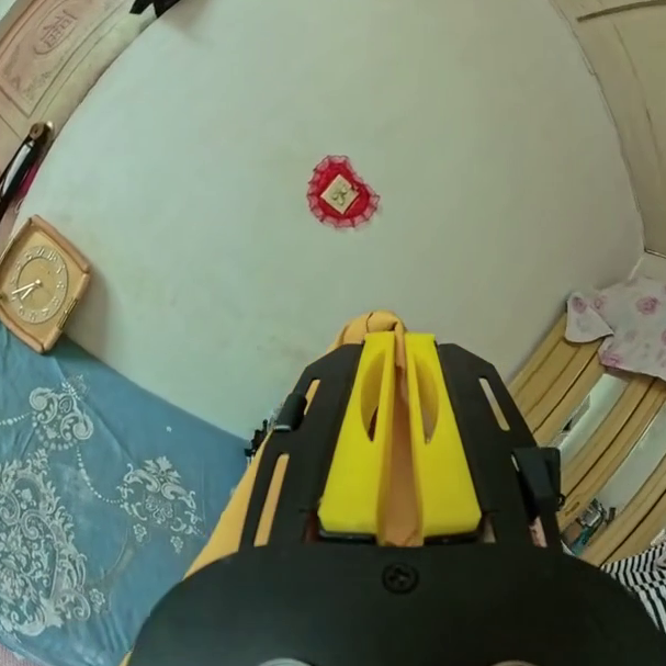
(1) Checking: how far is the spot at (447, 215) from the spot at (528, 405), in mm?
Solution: Looks like 1240 mm.
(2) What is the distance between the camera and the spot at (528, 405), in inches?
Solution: Roughly 62.2 in.
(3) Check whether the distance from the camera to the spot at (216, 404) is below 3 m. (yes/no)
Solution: Yes
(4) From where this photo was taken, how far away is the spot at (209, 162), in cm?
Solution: Close to 96.4 cm.
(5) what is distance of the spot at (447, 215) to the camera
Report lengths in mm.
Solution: Around 1199 mm.
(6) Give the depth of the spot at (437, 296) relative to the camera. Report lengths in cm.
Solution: Looks like 136.9 cm.
